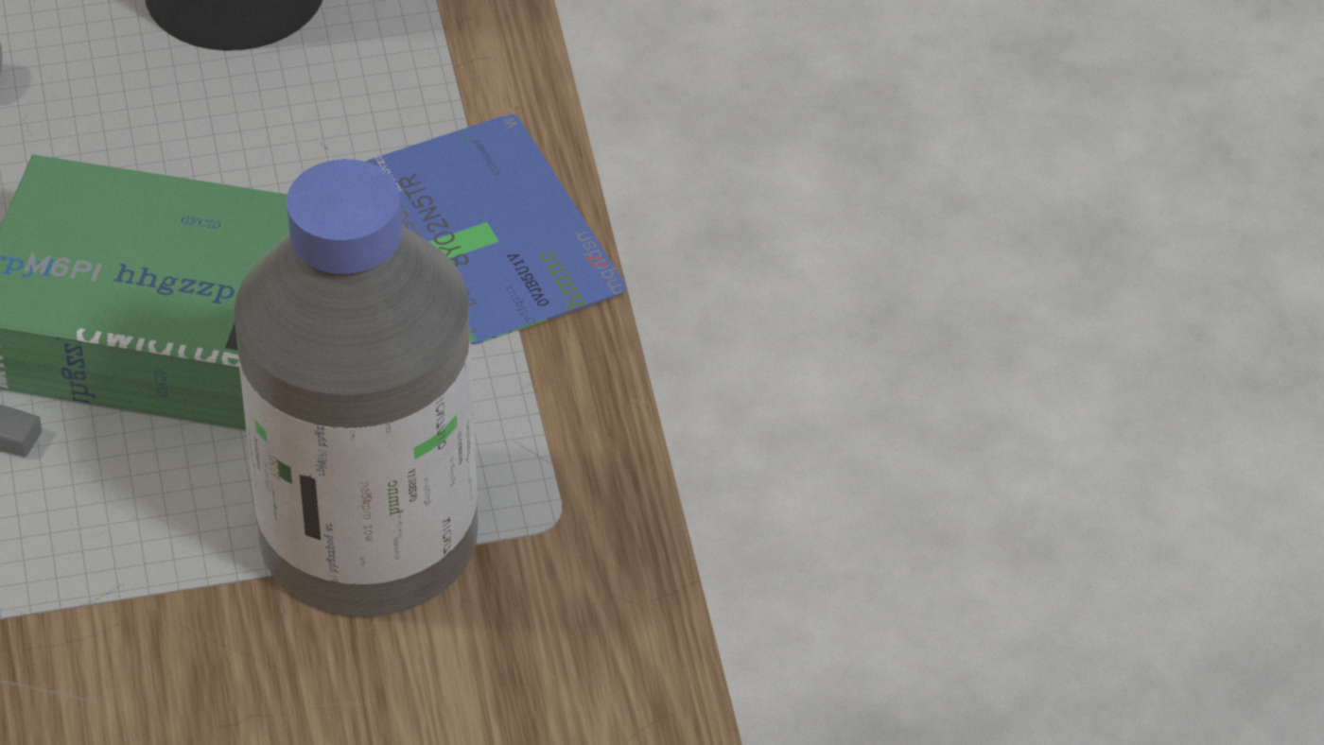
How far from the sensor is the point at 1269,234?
2201 mm

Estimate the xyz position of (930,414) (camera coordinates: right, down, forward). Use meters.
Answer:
(0.144, 0.023, 2.112)

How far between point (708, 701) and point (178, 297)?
0.667ft

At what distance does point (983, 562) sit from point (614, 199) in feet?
1.065

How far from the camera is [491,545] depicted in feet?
3.763

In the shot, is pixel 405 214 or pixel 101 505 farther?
pixel 405 214

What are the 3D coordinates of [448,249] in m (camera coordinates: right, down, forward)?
(-0.066, -0.038, 1.223)

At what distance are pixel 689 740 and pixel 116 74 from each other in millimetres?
322

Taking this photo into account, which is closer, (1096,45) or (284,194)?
(284,194)

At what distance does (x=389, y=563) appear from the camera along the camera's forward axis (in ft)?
3.647

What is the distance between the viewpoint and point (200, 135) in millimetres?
1256

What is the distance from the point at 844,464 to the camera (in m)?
2.088

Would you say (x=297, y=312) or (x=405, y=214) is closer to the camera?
(x=297, y=312)

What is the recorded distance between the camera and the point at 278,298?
1.058 m

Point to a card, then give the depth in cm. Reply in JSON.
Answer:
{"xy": [501, 225], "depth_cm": 123.0}

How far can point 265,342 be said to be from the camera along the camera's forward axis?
3.481 feet

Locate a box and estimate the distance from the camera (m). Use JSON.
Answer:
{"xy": [130, 287], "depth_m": 1.172}

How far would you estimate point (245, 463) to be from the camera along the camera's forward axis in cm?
116.6

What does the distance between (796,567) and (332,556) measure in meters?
0.948
